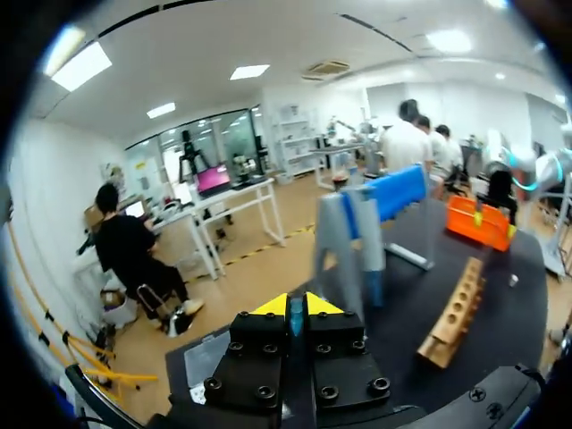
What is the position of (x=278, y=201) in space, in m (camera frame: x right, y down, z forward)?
(-0.303, -0.398, 3.377)

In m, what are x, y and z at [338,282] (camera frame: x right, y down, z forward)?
(0.109, 0.151, 0.461)

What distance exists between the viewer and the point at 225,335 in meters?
0.321

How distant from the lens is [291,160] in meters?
4.477

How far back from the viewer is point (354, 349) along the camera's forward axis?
6.4 cm

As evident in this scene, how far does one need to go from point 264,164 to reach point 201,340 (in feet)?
18.724

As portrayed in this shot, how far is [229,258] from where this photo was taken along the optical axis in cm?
202.9

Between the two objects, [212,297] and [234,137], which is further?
[234,137]

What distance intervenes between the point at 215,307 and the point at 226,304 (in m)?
0.101

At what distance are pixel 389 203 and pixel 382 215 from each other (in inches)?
1.09

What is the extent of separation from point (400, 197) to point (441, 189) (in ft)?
6.345

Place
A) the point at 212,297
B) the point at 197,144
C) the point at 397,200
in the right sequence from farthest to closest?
the point at 197,144 → the point at 212,297 → the point at 397,200

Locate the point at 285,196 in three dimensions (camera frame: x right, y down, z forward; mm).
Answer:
(-186, -523, 3578)

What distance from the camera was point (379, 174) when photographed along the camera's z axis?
2.686 m

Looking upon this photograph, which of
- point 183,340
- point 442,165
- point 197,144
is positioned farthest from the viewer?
point 197,144

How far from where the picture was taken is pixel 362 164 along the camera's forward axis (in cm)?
473.2

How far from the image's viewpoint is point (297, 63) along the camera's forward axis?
2.649m

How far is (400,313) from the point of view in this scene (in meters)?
0.331

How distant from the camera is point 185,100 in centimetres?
307.6

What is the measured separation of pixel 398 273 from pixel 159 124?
5.986 metres

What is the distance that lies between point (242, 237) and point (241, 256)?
1.483 ft

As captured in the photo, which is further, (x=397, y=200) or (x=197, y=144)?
(x=197, y=144)
